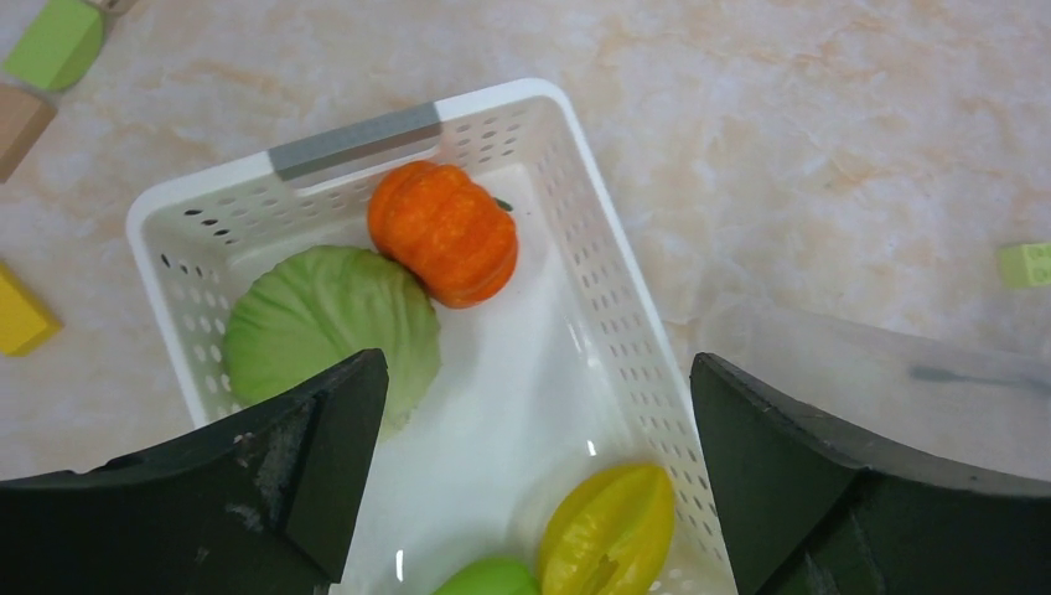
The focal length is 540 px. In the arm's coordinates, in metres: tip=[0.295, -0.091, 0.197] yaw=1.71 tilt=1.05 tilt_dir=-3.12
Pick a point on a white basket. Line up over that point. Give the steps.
White basket: at (557, 399)
Going straight down, the gripper lands at: (474, 378)
Offset right in the picture: about 0.051 m
Offset up in the picture: about -0.012 m
Picture right, in the arm's axes = (cos(yaw), sin(yaw)) = (cos(1.71), sin(1.71)) = (-0.139, 0.990)
Picture up, in the arm's axes = (-sin(yaw), cos(yaw)) = (-0.990, -0.139)
Move = offset right * picture right + offset up * picture up = 0.051 * (-0.139, 0.990) + (-0.012) * (-0.990, -0.139) = (0.005, 0.052) m
New position = tip + move = (0.295, -0.091) + (0.005, 0.052) = (0.300, -0.039) m
Distance to move = sqrt(0.005^2 + 0.052^2) = 0.052 m
Lined up before moving (within 0.02 m)? 0.052 >= 0.02, so no
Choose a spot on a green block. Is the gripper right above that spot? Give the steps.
Green block: at (1023, 259)
Going straight down, the gripper lands at: (474, 378)
Offset right in the picture: about 0.400 m
Offset up in the picture: about 0.089 m
Picture right, in the arm's axes = (cos(yaw), sin(yaw)) = (cos(1.71), sin(1.71)) = (-0.139, 0.990)
Picture up, in the arm's axes = (-sin(yaw), cos(yaw)) = (-0.990, -0.139)
Move = offset right * picture right + offset up * picture up = 0.400 * (-0.139, 0.990) + 0.089 * (-0.990, -0.139) = (-0.144, 0.384) m
New position = tip + move = (0.295, -0.091) + (-0.144, 0.384) = (0.151, 0.293) m
Distance to move = sqrt((-0.144)^2 + 0.384^2) = 0.410 m
Lined up (within 0.02 m)? 0.410 >= 0.02, so no
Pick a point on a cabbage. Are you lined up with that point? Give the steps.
Cabbage: at (337, 303)
Going straight down, the gripper lands at: (474, 378)
Offset right in the picture: about -0.068 m
Offset up in the picture: about 0.031 m
Picture right, in the arm's axes = (cos(yaw), sin(yaw)) = (cos(1.71), sin(1.71)) = (-0.139, 0.990)
Picture up, in the arm's axes = (-sin(yaw), cos(yaw)) = (-0.990, -0.139)
Move = offset right * picture right + offset up * picture up = -0.068 * (-0.139, 0.990) + 0.031 * (-0.990, -0.139) = (-0.021, -0.072) m
New position = tip + move = (0.295, -0.091) + (-0.021, -0.072) = (0.274, -0.163) m
Distance to move = sqrt((-0.021)^2 + (-0.072)^2) = 0.075 m
Lined up (within 0.02 m)? 0.075 >= 0.02, so no
